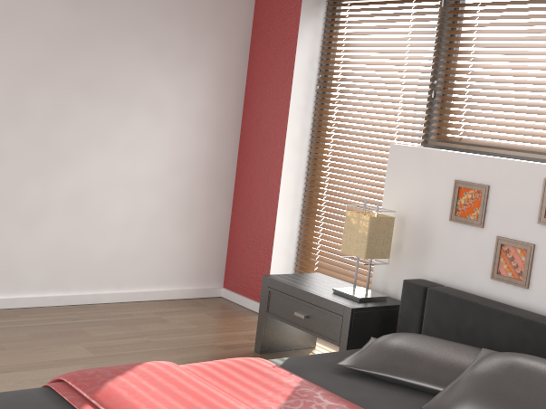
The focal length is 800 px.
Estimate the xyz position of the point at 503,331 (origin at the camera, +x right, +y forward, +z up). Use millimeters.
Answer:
(978, 3385, -539)

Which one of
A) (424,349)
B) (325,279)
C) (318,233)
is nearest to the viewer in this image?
(424,349)

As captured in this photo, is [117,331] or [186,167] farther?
[186,167]

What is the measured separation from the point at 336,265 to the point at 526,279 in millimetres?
1568

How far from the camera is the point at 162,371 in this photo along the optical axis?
275 centimetres

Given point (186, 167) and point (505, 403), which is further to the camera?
point (186, 167)

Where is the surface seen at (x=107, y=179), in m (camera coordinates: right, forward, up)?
(-1.01, 4.90, 0.15)

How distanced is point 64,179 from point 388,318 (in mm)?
2087

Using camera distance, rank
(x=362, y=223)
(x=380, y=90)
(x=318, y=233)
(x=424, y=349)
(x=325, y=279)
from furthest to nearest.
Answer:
(x=318, y=233)
(x=380, y=90)
(x=325, y=279)
(x=362, y=223)
(x=424, y=349)

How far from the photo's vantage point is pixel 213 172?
17.6ft

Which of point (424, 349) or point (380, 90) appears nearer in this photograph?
point (424, 349)

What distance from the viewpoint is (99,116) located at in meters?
4.80

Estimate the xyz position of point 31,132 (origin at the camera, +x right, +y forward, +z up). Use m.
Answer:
(-1.37, 4.57, 0.41)

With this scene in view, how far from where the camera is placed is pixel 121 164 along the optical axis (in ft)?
16.2

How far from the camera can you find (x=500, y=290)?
3629 millimetres

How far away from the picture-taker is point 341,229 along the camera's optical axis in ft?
16.0

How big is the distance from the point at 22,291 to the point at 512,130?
2.87 metres

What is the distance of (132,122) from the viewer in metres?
4.94

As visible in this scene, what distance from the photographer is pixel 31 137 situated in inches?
180

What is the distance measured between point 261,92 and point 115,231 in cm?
130

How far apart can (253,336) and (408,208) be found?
123 centimetres

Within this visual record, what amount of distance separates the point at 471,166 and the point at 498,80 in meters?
0.53

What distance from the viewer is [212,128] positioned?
5.30 meters
